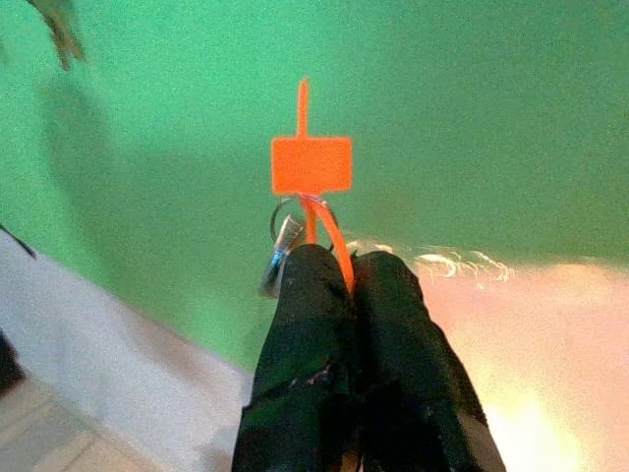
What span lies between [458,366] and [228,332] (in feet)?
0.713

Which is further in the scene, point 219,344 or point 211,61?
point 219,344

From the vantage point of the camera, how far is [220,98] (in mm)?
167

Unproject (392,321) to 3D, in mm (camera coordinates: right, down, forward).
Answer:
(14, 15, 69)

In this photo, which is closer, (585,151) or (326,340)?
(326,340)

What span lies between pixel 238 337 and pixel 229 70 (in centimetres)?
16.8

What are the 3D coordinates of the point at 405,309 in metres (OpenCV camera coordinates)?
(0.016, 0.014, 0.071)

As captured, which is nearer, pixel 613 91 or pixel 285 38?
pixel 613 91

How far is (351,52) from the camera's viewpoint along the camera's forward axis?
0.131m

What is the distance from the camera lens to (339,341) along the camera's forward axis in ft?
0.209

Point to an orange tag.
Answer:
(311, 164)

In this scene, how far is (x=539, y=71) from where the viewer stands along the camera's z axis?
108mm

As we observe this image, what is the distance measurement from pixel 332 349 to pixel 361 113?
9.8cm

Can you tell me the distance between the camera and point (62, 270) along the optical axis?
36.1 centimetres

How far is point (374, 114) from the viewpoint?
13.6 cm

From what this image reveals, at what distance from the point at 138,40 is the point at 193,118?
40 millimetres

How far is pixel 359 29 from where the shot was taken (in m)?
0.127

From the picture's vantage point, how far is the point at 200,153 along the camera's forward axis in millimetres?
189
